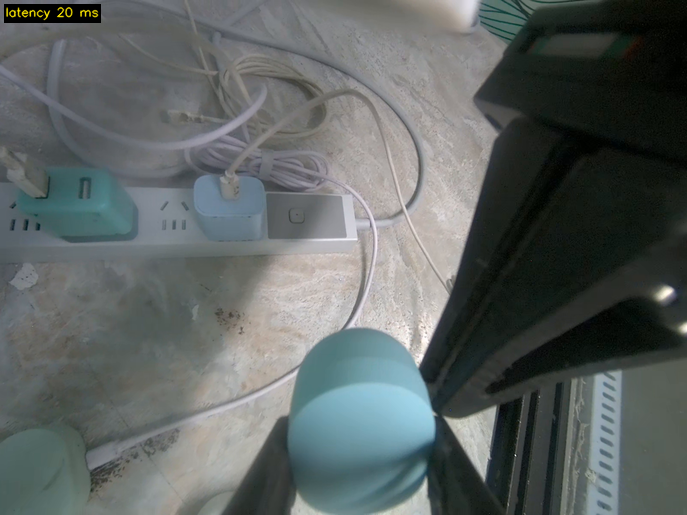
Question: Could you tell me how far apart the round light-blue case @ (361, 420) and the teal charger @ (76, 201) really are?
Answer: approximately 19.3 cm

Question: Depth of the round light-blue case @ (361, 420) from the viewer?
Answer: approximately 7.3 cm

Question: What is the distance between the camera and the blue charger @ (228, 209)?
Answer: approximately 19.4 cm

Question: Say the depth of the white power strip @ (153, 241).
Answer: approximately 21.8 cm

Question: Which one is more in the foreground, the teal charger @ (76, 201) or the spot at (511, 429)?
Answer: the teal charger @ (76, 201)

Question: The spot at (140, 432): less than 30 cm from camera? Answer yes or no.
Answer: yes

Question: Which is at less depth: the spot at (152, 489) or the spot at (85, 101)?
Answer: the spot at (152, 489)

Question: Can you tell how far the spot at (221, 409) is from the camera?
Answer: approximately 22.1 cm

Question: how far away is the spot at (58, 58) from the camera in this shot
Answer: approximately 27.0 cm

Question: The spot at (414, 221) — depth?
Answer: approximately 30.8 cm

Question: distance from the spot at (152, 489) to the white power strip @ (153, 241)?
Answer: approximately 16.0 cm

